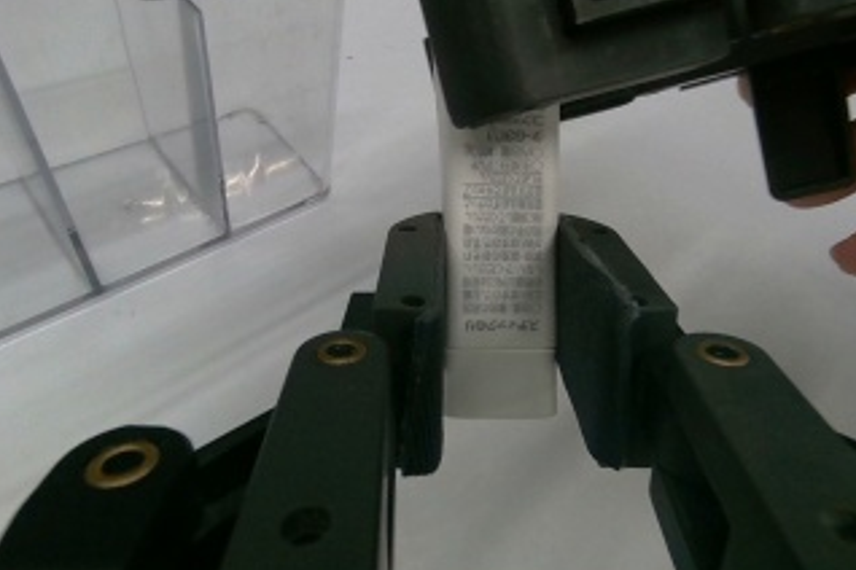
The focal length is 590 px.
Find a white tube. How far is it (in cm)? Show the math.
Pixel: (499, 157)
Opposite edges: (448, 254), (553, 254)
Apparent size = 553 − 448 = 105 px
Actual size ≈ 1.8 cm
Distance = focal length × actual size ÷ apparent size = 590 × 1.8 ÷ 105 = 10.1 cm
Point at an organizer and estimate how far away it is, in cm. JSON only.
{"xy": [114, 65], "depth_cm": 12.7}
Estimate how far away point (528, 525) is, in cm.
15.7
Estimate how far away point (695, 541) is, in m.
0.068
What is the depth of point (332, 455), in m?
0.056
